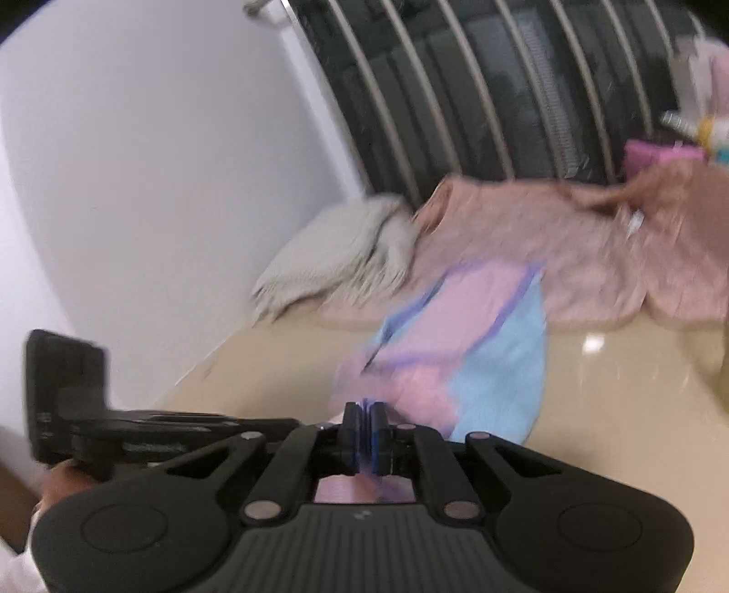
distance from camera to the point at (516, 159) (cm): 72
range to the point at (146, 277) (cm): 53
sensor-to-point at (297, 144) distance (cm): 87
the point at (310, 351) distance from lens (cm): 48
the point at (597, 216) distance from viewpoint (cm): 50
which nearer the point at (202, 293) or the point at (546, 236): point at (546, 236)
